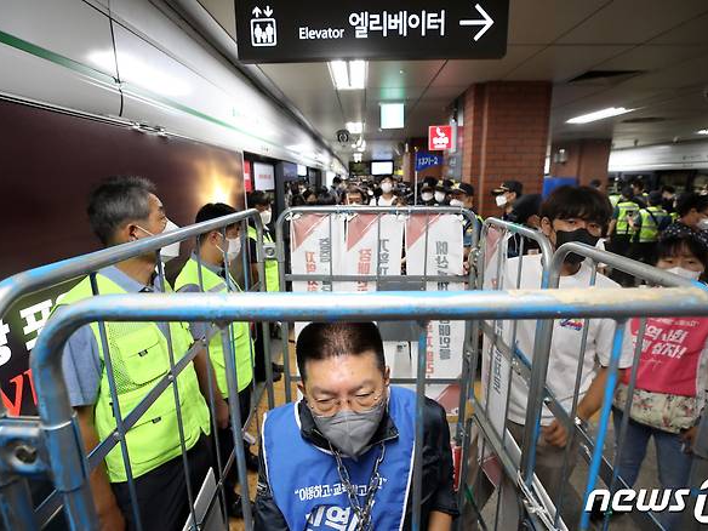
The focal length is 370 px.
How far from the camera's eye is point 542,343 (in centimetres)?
115

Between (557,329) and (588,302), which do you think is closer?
(588,302)

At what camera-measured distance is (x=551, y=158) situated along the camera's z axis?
629 inches

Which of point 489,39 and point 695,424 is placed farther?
point 489,39

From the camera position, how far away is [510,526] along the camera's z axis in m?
1.41

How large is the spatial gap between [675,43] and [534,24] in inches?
77.8

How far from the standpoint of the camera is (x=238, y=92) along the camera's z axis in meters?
5.10

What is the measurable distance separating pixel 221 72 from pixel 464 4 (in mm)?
3176

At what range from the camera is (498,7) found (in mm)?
2378

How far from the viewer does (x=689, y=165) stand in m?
16.5

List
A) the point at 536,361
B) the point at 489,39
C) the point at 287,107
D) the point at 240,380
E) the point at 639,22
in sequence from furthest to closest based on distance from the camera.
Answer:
1. the point at 287,107
2. the point at 639,22
3. the point at 489,39
4. the point at 240,380
5. the point at 536,361

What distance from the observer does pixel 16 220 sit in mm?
1679

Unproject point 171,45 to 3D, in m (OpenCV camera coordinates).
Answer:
(-1.60, -1.93, 3.26)

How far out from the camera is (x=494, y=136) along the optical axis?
5.96m

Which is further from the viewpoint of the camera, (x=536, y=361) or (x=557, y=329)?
(x=557, y=329)

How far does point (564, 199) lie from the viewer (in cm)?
186

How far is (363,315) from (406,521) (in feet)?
2.63

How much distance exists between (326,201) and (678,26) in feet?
13.9

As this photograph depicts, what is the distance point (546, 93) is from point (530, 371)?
605 cm

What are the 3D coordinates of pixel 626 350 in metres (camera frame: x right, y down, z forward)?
(1.09, 0.34, 1.49)

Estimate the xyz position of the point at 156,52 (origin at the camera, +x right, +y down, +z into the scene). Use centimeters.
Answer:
(-159, -172, 300)

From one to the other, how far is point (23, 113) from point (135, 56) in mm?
1232

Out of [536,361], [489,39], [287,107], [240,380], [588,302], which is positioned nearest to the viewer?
[588,302]
